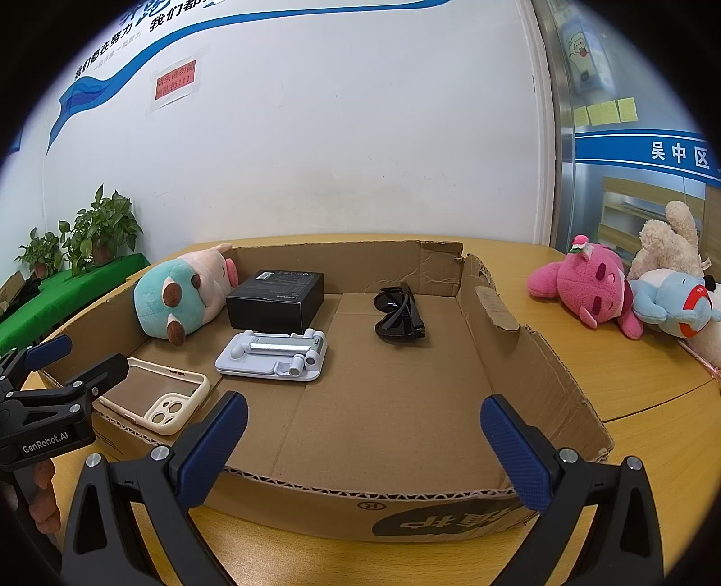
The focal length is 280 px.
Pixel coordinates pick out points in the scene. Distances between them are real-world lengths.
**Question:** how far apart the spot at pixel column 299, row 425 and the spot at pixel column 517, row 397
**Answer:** 168 millimetres.

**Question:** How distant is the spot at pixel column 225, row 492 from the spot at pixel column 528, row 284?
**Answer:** 500 millimetres.

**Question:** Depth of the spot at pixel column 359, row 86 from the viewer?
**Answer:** 685 millimetres.

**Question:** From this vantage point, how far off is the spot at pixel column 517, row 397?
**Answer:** 180 millimetres.

